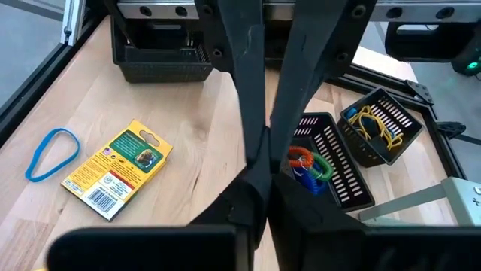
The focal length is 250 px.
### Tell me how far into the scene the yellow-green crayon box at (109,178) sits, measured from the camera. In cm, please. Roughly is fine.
approximately 29 centimeters

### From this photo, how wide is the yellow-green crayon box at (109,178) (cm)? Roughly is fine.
approximately 7 centimeters

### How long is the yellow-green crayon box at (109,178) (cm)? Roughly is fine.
approximately 11 centimeters

